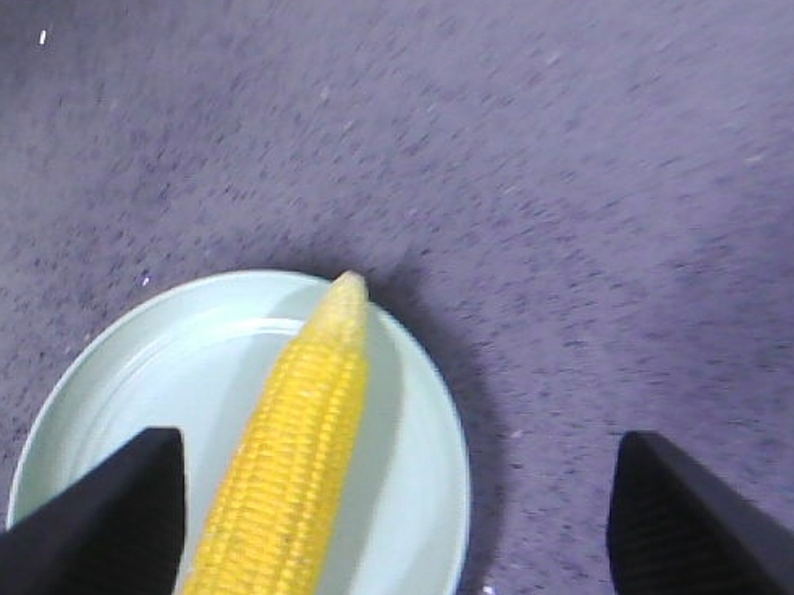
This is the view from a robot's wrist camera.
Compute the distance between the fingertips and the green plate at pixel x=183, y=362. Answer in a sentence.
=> Distance from the claw tips to the green plate at pixel x=183, y=362 is estimated at 26.8 cm.
